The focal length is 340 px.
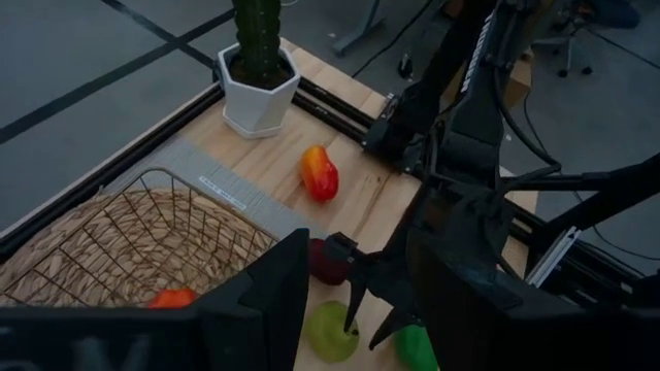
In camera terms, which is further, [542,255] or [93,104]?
[93,104]

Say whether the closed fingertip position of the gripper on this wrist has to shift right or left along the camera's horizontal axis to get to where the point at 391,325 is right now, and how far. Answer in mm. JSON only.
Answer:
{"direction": "right", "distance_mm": 59}

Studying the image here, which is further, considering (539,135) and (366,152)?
(539,135)

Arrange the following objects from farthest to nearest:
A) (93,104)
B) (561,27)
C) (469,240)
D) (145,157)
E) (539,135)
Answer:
1. (561,27)
2. (539,135)
3. (93,104)
4. (145,157)
5. (469,240)

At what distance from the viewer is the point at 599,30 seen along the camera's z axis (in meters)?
3.781

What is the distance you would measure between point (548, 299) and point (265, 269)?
58 mm

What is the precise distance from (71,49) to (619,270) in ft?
7.943

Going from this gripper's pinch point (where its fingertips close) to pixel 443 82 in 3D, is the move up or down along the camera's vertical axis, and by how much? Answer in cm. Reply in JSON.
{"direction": "up", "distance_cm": 19.7}

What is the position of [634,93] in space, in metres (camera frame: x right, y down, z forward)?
(3.066, -0.967, 3.351)

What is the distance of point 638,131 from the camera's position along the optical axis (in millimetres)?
2955

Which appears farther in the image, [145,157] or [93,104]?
[93,104]

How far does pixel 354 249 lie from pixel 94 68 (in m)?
1.945

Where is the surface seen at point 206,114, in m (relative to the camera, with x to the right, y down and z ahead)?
(-0.256, -0.150, 0.678)

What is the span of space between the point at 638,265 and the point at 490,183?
2.529 m

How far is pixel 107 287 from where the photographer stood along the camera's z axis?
0.456m

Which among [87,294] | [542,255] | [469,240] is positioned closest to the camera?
[469,240]

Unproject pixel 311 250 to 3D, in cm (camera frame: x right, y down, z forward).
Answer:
(-3.2, 9.8, 52.4)

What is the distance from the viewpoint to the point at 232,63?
58.8cm

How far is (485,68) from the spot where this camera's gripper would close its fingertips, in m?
0.333

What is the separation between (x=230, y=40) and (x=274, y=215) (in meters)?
1.932

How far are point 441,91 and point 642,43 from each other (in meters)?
5.312

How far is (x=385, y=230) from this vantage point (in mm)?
645

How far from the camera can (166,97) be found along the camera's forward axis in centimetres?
173.4

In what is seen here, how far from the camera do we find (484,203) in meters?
0.292

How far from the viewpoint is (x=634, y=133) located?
2.916 meters

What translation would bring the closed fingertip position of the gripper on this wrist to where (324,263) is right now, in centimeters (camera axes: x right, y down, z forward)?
(-2.2, 9.6, 40.3)

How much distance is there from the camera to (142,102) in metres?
1.673
